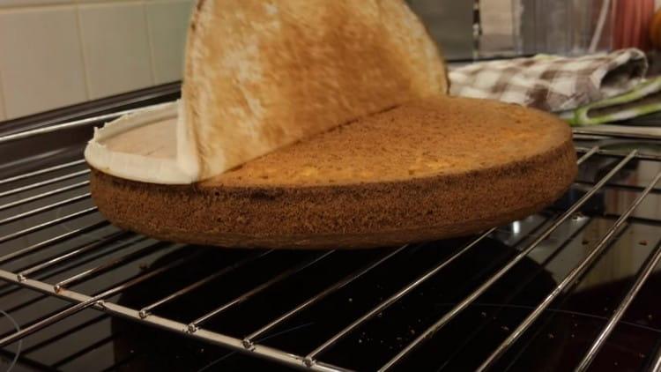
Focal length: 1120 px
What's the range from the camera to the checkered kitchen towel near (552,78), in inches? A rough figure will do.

38

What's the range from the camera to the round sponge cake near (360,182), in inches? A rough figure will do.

22

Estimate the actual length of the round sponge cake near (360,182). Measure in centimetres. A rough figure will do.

25

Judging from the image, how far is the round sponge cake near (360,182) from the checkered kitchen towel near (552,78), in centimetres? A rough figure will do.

45

